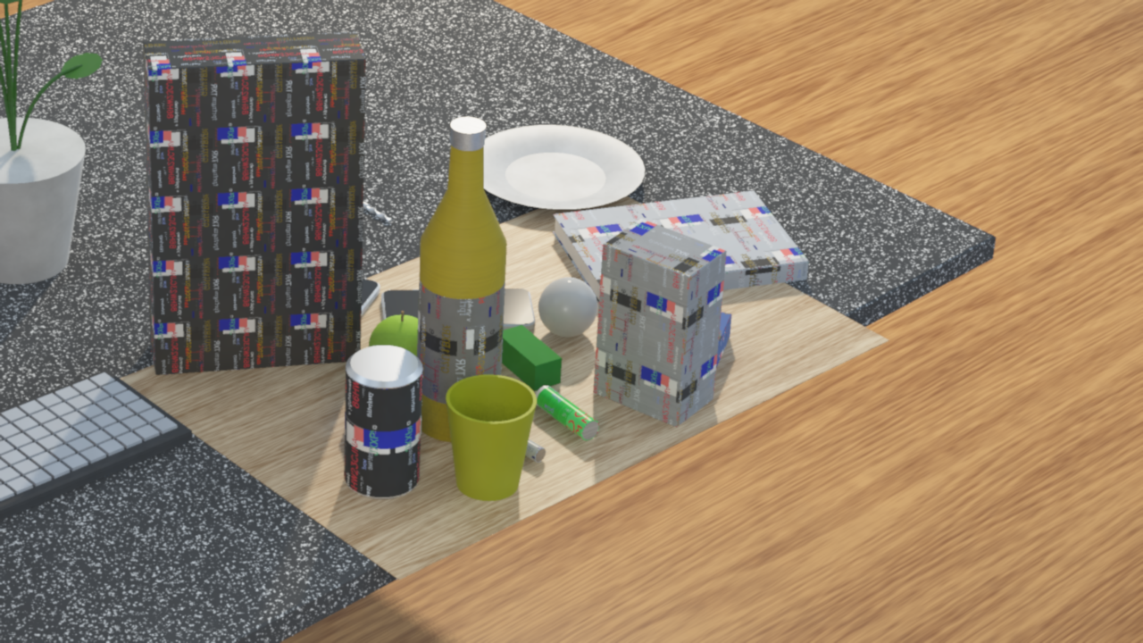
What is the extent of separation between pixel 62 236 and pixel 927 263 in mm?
859

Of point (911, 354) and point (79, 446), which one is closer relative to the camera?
point (79, 446)

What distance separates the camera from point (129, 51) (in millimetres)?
3329

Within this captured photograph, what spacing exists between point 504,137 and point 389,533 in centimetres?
71.8

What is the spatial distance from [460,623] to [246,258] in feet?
2.825

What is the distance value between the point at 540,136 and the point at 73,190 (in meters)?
0.548

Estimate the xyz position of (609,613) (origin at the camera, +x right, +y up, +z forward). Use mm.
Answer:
(44, -340, 3485)

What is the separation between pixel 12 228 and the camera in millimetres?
2841

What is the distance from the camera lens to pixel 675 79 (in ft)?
15.392

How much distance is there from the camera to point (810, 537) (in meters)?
3.640

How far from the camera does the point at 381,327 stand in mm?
2753

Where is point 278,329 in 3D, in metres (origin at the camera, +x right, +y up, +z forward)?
(-0.270, -0.007, 2.759)

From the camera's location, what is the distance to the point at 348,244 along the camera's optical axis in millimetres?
2728

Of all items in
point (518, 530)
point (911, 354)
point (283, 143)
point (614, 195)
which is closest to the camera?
point (283, 143)

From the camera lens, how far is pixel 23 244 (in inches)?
112.44

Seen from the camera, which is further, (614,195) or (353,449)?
(614,195)

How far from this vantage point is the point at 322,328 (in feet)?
9.084
